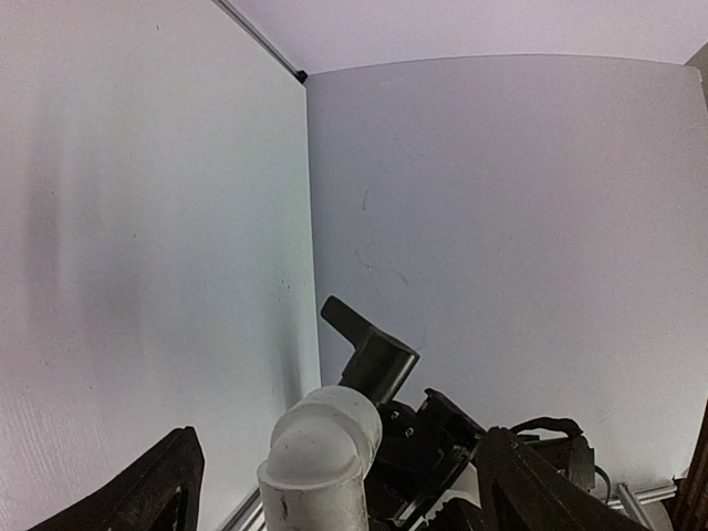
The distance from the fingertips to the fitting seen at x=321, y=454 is 1 cm.
